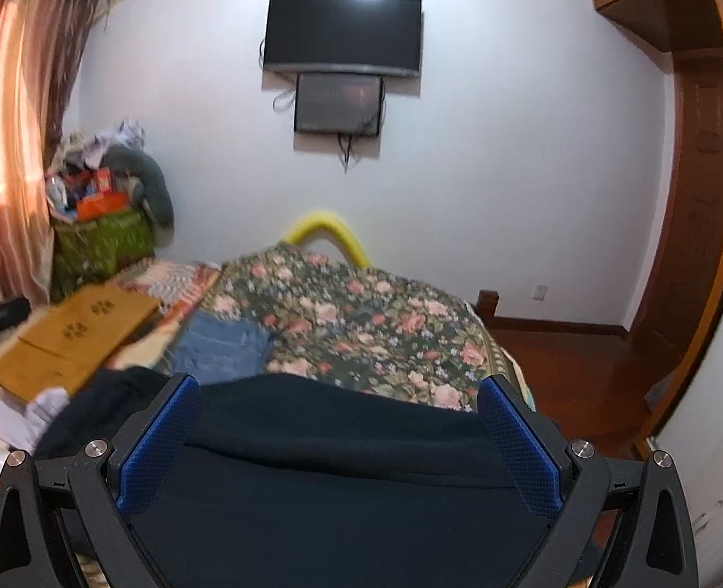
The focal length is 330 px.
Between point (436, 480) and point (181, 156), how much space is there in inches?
71.17

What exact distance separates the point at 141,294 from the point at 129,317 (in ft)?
0.444

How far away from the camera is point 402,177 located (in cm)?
153.5

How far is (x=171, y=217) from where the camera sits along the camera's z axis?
1560 millimetres

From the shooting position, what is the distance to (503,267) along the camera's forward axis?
1.729 metres

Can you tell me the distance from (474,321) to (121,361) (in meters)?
0.774

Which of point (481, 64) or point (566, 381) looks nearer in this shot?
point (481, 64)

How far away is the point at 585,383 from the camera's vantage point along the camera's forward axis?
1.433 meters

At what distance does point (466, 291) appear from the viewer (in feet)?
5.887

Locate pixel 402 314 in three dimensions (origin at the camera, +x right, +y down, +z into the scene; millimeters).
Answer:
(93, 47, 758)

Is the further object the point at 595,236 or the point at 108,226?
the point at 595,236

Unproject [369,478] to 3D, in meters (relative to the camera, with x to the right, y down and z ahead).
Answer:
(0.013, 0.222, 0.358)

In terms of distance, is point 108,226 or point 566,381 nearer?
point 108,226

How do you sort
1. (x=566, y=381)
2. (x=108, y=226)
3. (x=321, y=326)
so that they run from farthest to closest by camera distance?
(x=566, y=381)
(x=108, y=226)
(x=321, y=326)

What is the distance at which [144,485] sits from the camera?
65 mm

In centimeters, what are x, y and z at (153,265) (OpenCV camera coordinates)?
(-79.2, -10.7, 108.5)

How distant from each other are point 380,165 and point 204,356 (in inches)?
48.78

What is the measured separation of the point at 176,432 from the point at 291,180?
160.6cm

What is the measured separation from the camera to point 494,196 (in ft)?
5.115

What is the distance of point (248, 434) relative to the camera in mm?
383

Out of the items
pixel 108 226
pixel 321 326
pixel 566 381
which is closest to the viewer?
pixel 321 326

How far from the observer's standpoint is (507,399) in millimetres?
98

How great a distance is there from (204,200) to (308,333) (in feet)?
4.117
